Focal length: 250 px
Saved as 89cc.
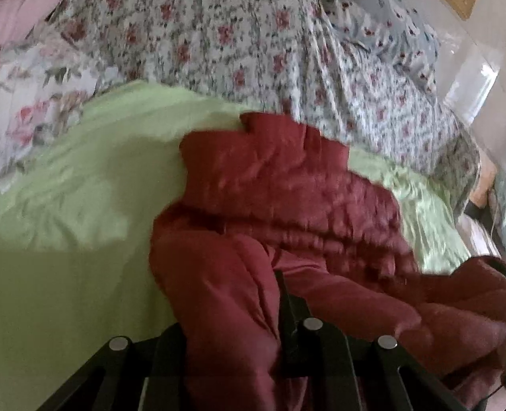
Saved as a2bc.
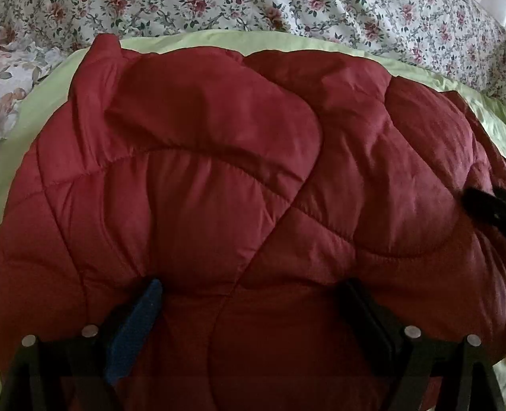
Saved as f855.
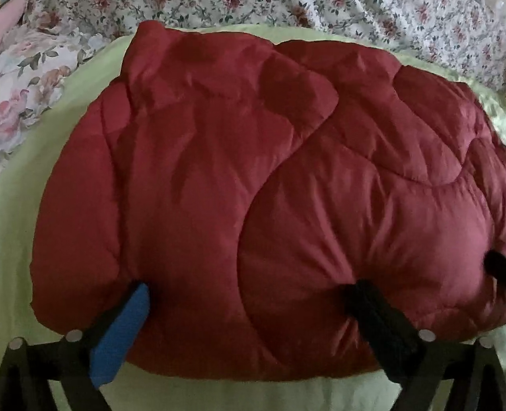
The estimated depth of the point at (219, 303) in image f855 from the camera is 9.6 cm.
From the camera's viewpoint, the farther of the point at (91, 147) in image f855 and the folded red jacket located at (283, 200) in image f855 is the point at (91, 147) in image f855.
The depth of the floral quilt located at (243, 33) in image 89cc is 45.6 cm.
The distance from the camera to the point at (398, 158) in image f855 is 12.2 cm.
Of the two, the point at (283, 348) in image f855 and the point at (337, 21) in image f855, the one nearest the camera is the point at (283, 348) in image f855.
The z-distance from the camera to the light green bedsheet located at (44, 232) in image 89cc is 23.0 cm.
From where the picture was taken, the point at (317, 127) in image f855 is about 13.5 cm away.
